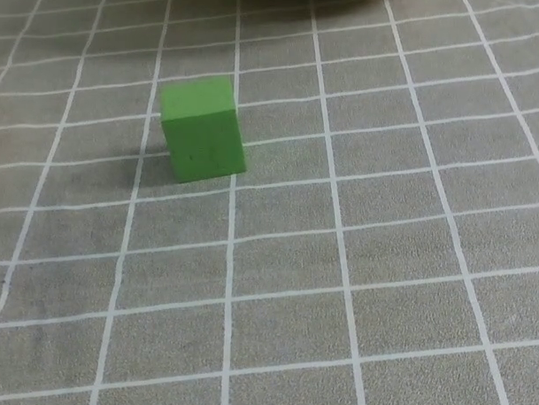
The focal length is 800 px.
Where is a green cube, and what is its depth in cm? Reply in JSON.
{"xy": [197, 102], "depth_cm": 38.9}
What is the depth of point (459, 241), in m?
0.345
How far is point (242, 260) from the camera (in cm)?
35.1
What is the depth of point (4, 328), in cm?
33.5
